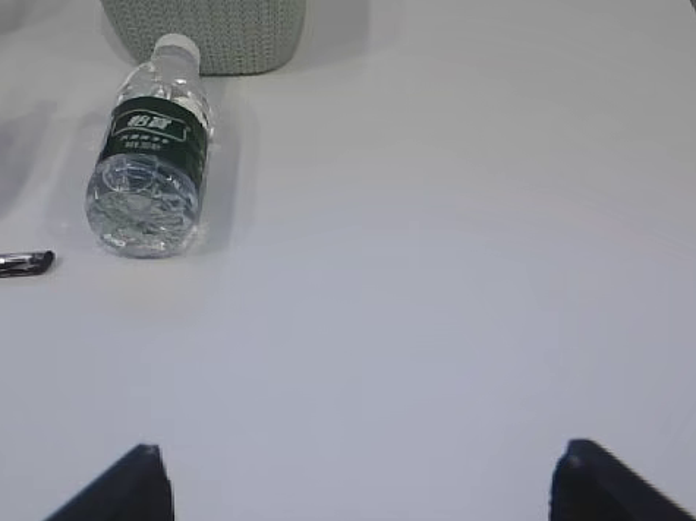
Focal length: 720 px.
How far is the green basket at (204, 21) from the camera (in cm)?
51.9
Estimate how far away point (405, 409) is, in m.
0.373
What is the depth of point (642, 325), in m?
0.409
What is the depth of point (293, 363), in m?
0.390
